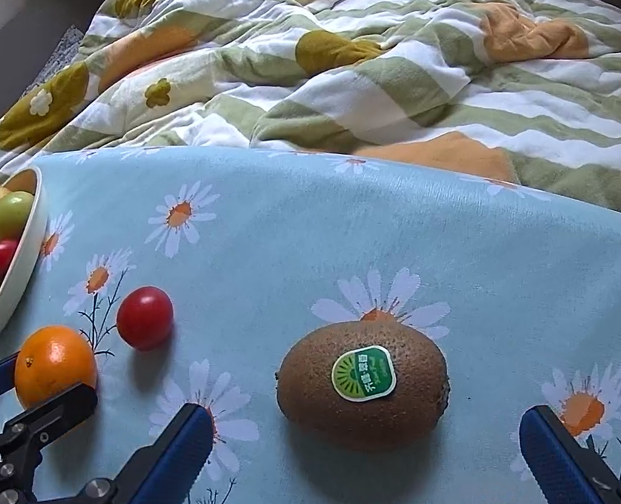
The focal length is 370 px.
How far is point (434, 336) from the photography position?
0.151 m

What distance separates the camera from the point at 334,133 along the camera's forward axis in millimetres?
440

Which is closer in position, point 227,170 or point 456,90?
point 227,170

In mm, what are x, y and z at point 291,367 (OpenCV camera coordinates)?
(-8, 42, 132)

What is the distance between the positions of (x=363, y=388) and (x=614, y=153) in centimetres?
41.5

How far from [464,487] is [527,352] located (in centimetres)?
6.4

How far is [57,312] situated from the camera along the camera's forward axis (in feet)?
0.753

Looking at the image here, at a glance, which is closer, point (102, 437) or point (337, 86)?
point (102, 437)

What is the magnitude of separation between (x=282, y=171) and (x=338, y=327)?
0.121m

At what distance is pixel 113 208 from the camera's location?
0.261 meters

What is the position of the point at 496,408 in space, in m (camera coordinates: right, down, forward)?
(0.075, 0.063, 0.127)

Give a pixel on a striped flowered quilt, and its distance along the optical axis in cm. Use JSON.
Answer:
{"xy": [392, 74], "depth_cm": 43.0}

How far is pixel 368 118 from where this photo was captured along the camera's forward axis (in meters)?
0.437

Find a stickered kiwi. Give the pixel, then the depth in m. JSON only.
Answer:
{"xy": [362, 385], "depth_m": 0.114}

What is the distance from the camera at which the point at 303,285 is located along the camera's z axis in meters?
0.180

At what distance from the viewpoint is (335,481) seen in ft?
0.431

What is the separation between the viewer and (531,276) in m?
0.151

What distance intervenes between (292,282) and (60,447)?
18.8cm

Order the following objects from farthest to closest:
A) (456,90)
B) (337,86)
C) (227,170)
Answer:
(456,90), (337,86), (227,170)
